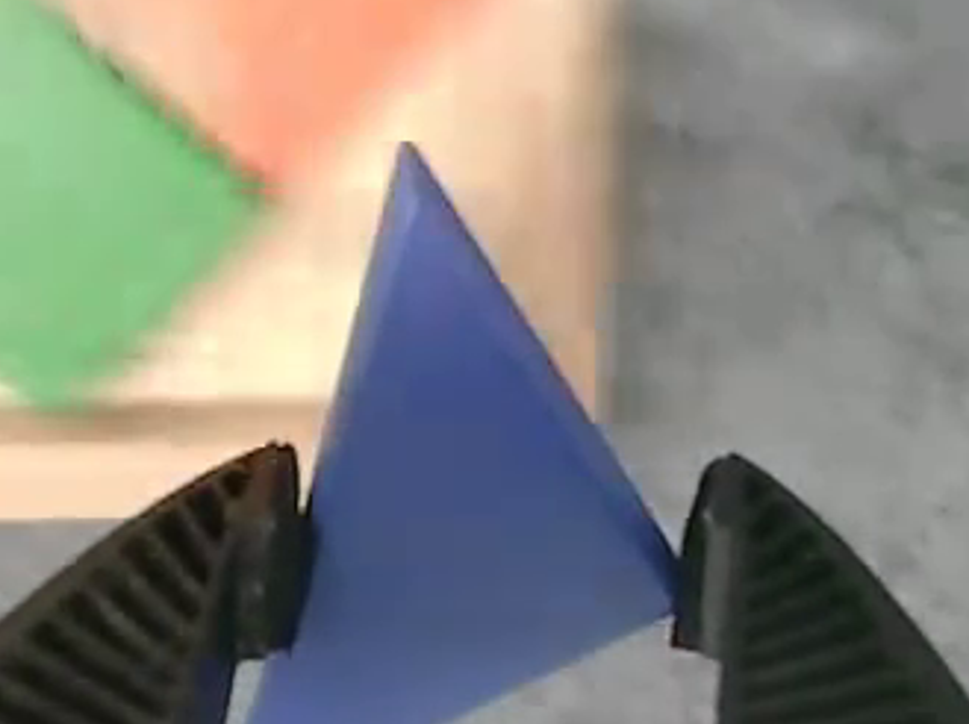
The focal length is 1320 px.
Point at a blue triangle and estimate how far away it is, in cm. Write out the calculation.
Position in the image: (496, 548)
Edges: (315, 480), (668, 572)
Span in the image = sqrt((668 - 315)^2 + (572 - 480)^2) = 365 px
Physical span: about 3.1 cm
Distance from the camera = focal length * physical span / span in the image = 1320 * 3.1 / 365 = 11.2 cm
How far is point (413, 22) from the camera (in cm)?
13.0
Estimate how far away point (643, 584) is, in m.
0.113
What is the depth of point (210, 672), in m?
0.100
